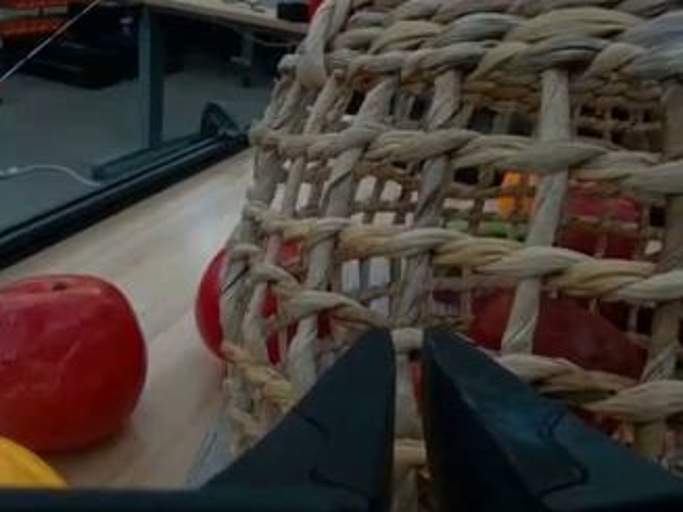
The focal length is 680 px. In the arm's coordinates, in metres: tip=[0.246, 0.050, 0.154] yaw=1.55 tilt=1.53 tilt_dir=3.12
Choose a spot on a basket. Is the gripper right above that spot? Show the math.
Basket: pixel (669, 61)
Spot straight below the gripper: below the picture
Offset right in the picture ~ 0.042 m
Offset up in the picture ~ 0.039 m
Picture right, in the arm's axes = (cos(yaw), sin(yaw)) = (cos(1.55), sin(1.55)) = (0.021, 1.000)
Picture up, in the arm's axes = (-sin(yaw), cos(yaw)) = (-1.000, 0.021)
Move = offset right * picture right + offset up * picture up = 0.042 * (0.021, 1.000) + 0.039 * (-1.000, 0.021) = (-0.038, 0.043) m
Goal = tip + move = (0.246, 0.050) + (-0.038, 0.043) = (0.208, 0.093) m
Distance to move = sqrt((-0.038)**2 + 0.043**2) = 0.057 m
Lined up (within 0.02 m)? 0.057 >= 0.02, so no
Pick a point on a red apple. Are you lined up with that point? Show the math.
Red apple: pixel (55, 354)
Spot straight below the gripper: below the picture
Offset right in the picture ~ -0.123 m
Offset up in the picture ~ 0.148 m
Picture right, in the arm's axes = (cos(yaw), sin(yaw)) = (cos(1.55), sin(1.55)) = (0.021, 1.000)
Picture up, in the arm's axes = (-sin(yaw), cos(yaw)) = (-1.000, 0.021)
Move = offset right * picture right + offset up * picture up = -0.123 * (0.021, 1.000) + 0.148 * (-1.000, 0.021) = (-0.151, -0.120) m
Goal = tip + move = (0.246, 0.050) + (-0.151, -0.120) = (0.095, -0.070) m
Distance to move = sqrt((-0.151)**2 + (-0.120)**2) = 0.193 m
Lined up (within 0.02 m)? 0.193 >= 0.02, so no
